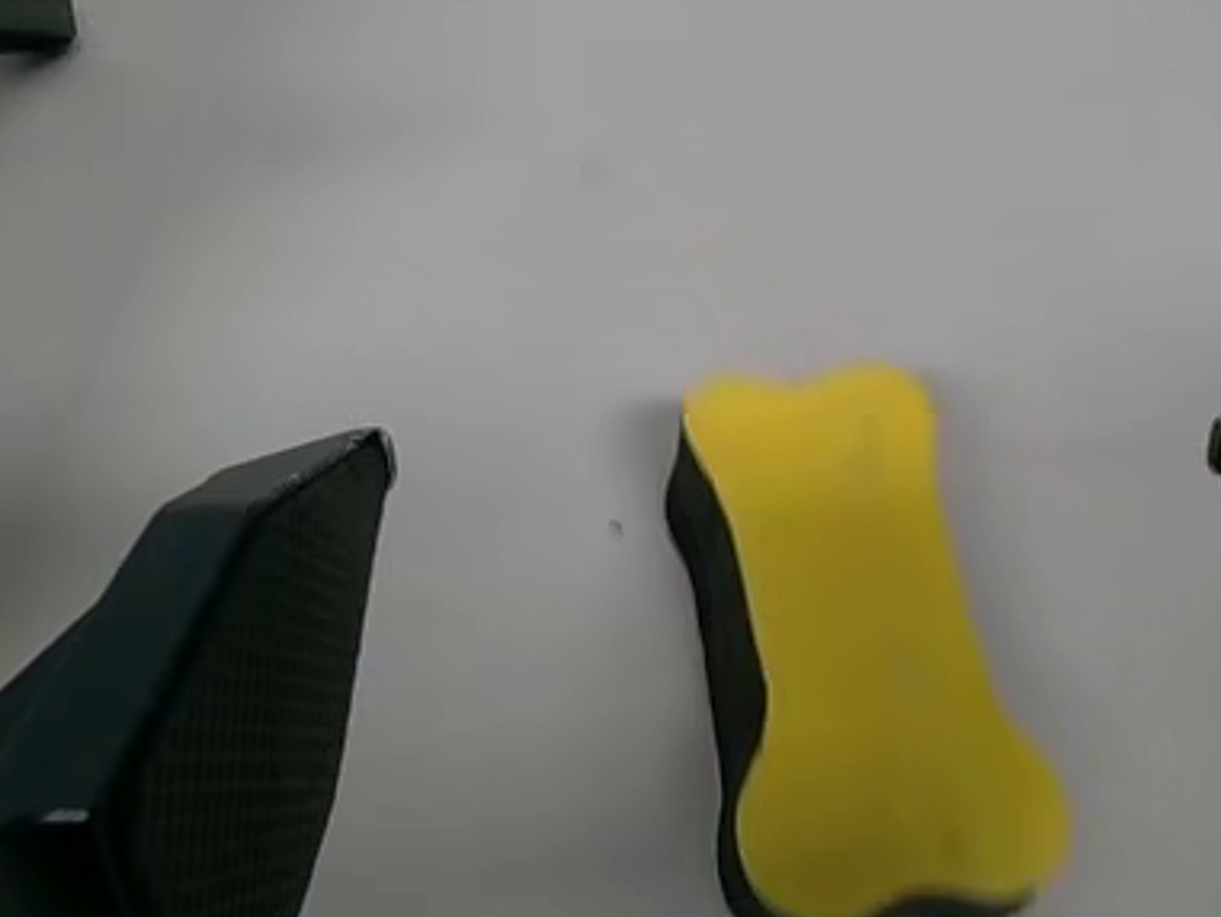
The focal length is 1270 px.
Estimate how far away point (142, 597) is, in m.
0.070
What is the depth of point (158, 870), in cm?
6.3
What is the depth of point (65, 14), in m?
0.223
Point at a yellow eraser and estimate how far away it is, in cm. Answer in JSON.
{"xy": [886, 787], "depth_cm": 14.5}
